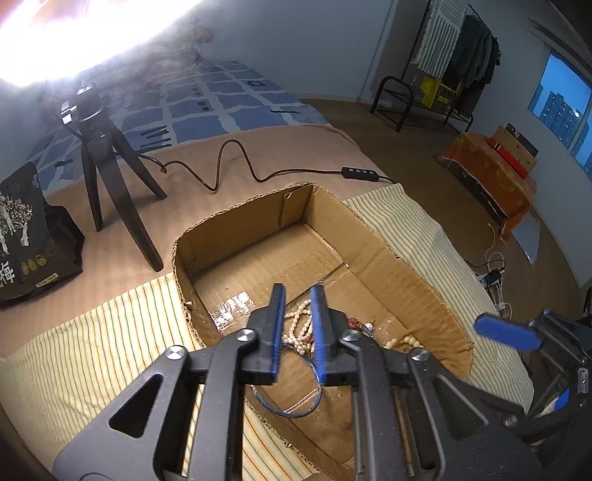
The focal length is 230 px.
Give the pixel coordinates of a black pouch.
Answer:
(26, 237)

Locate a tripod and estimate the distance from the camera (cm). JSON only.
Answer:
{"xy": [107, 178], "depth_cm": 15.1}

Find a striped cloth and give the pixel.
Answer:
(93, 352)

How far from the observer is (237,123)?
46.7 centimetres

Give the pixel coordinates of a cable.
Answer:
[248,166]

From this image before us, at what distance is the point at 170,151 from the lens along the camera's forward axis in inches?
13.88

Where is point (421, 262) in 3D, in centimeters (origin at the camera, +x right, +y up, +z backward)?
(17.2, -3.9, -28.1)

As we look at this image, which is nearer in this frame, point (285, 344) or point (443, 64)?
point (285, 344)

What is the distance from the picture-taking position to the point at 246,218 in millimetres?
219

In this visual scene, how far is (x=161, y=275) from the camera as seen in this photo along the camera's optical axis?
219mm

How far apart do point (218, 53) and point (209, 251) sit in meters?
1.403

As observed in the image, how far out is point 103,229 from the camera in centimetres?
22.9

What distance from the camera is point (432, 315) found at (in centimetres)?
18.9

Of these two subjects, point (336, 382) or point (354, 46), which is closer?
point (336, 382)

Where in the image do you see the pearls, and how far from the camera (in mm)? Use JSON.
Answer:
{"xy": [300, 329], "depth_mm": 202}

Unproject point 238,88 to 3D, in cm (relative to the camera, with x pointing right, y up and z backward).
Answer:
(-20.0, 49.4, -65.0)

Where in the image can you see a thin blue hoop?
(285, 407)

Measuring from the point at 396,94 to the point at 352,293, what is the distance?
1.812m

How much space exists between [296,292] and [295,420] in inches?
4.96

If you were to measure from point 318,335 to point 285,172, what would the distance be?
0.308 meters

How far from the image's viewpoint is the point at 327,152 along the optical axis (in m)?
0.420

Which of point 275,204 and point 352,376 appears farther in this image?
point 275,204

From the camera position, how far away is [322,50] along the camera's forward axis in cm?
125.4
